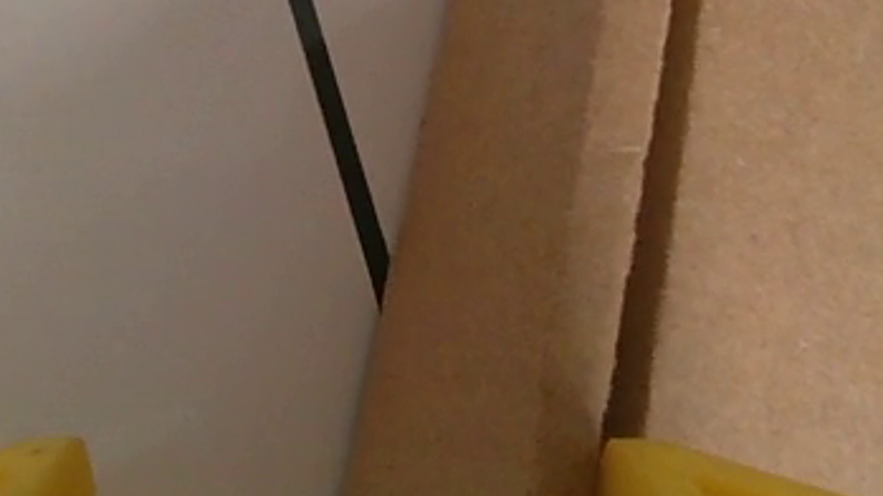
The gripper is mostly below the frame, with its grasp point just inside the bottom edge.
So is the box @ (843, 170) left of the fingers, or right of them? Right.
